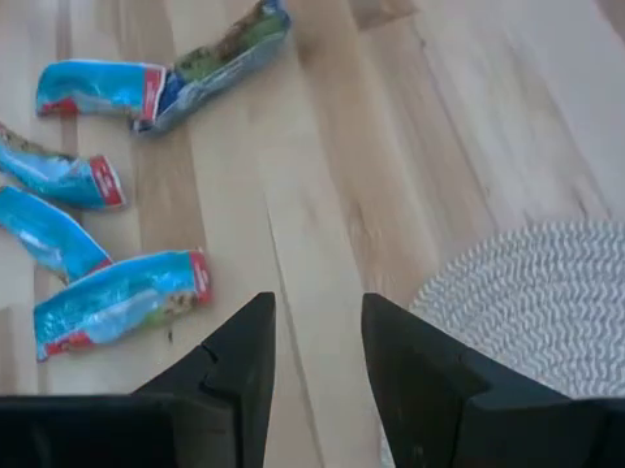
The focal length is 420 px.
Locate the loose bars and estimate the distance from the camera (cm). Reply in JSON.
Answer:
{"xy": [235, 68], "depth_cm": 27.6}

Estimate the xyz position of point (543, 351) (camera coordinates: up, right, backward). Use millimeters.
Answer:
(-55, 107, -205)

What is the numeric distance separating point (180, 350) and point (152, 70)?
17.9cm

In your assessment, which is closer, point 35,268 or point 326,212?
point 326,212

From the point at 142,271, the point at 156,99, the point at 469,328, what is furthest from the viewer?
the point at 156,99

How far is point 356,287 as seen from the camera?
237 millimetres

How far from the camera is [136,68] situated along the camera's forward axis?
0.879 ft

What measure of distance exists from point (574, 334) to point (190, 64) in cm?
26.4

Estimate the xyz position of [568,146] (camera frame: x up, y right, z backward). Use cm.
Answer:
(4.7, 13.7, -23.8)

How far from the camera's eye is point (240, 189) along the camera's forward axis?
269 millimetres

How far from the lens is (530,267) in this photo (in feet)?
0.710

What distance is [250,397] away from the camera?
0.220 ft

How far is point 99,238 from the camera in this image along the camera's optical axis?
0.915ft

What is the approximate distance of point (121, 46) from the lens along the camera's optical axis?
0.327 metres

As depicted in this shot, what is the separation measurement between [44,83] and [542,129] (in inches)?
13.15

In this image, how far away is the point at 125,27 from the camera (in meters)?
0.332

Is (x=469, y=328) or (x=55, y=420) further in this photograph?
(x=469, y=328)

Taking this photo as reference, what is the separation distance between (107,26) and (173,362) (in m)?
0.279
